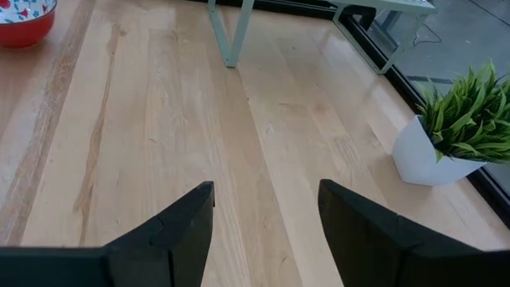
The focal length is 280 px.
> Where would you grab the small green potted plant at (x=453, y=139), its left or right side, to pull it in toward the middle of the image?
left
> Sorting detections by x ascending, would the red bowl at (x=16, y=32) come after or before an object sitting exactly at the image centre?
before
